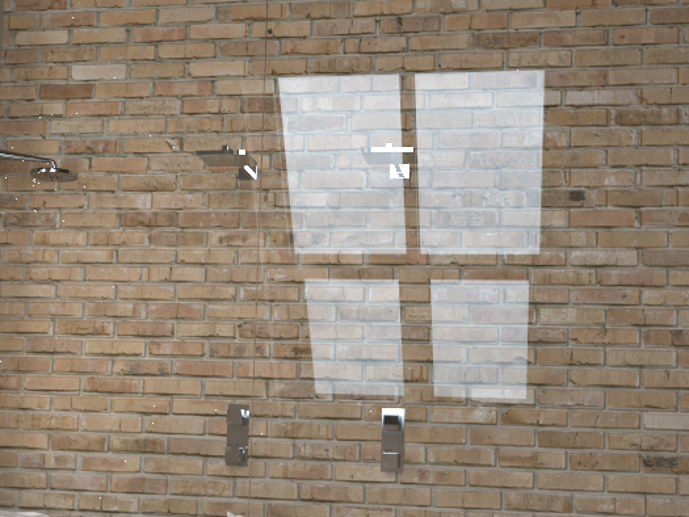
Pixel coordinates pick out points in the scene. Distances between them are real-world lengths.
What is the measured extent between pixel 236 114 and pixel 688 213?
1.41 metres

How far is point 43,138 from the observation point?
3821mm

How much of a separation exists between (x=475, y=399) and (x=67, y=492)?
1.32 m

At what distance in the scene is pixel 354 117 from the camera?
12.1 feet

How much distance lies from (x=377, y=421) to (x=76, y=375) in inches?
38.5

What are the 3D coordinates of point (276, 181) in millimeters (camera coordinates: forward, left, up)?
(3683, 216, 241)

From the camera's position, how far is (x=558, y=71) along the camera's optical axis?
11.8ft

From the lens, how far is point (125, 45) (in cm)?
383

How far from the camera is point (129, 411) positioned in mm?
3634

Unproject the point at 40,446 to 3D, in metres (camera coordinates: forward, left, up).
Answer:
(3.66, 0.98, -0.60)

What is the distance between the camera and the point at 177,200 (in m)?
3.72

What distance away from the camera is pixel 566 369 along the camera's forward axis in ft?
11.4

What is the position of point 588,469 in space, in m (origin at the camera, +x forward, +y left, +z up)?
(3.41, -0.71, -0.62)

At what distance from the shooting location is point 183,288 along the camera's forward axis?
3.67m

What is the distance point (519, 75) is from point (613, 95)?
29 centimetres

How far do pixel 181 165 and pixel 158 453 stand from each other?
36.2 inches

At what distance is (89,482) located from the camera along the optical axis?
3.62 meters

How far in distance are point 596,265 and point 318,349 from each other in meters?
0.87
